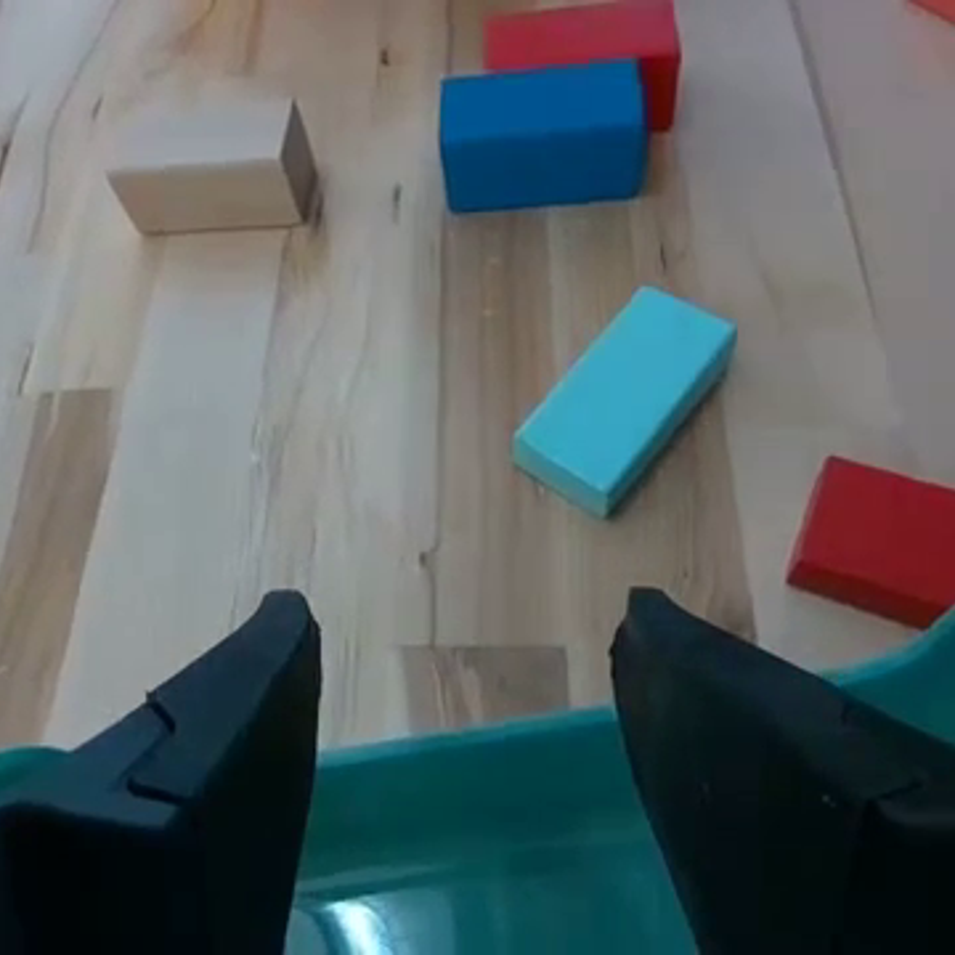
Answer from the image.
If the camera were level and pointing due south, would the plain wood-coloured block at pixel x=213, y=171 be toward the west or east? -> East
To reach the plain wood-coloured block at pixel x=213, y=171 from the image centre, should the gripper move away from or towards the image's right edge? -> Away from
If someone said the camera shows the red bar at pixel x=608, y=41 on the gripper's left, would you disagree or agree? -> Disagree
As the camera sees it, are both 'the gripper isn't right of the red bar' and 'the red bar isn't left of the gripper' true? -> Yes
